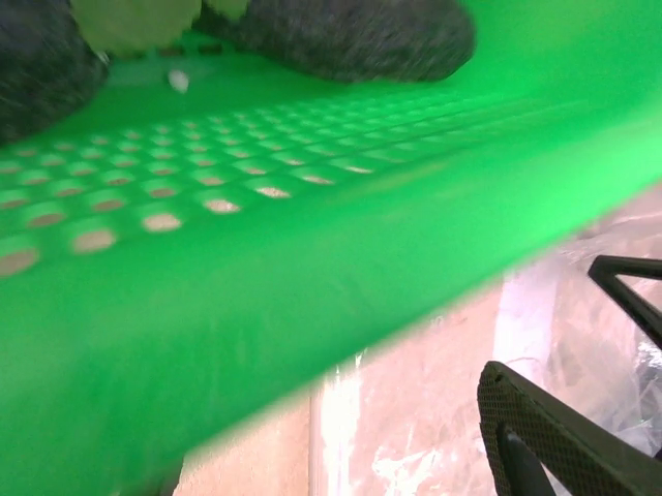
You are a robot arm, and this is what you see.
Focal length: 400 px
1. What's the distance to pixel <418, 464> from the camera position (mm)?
225 mm.
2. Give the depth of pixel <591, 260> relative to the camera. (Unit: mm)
311 mm.
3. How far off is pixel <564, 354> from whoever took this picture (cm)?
31 cm.
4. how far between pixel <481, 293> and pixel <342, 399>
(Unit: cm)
10 cm.
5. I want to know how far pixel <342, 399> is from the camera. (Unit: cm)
18 cm.
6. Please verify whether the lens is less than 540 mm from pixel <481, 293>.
Yes.
